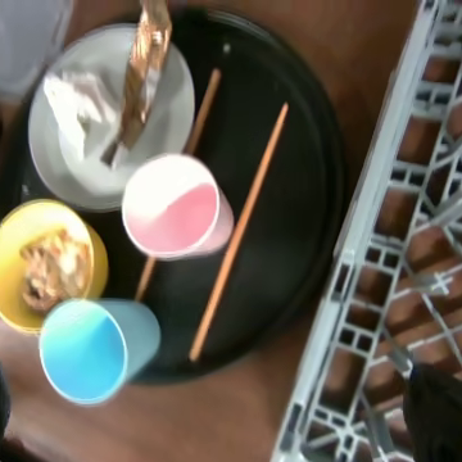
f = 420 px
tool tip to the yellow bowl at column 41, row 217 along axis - 0.297 meters
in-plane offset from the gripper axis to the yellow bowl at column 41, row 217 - Left by 0.159 meters, then down by 0.085 meters
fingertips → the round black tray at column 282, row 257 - 0.277 meters
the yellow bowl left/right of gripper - Left
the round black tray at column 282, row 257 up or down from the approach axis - Down
